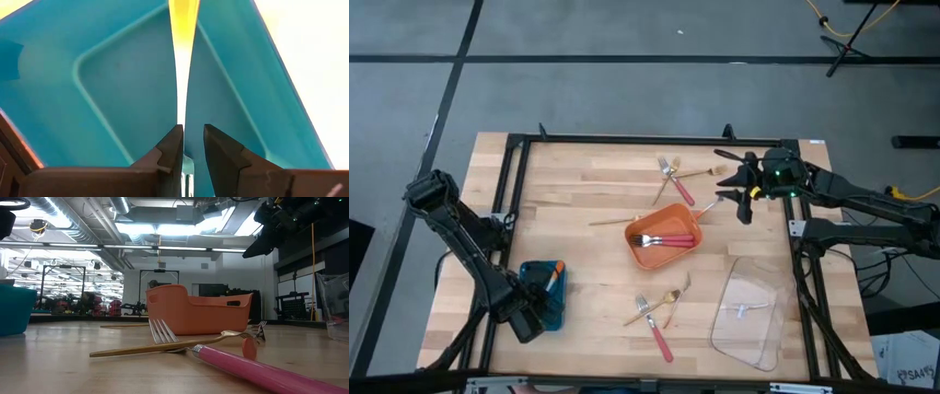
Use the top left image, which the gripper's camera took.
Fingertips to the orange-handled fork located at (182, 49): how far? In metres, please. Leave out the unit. 0.049
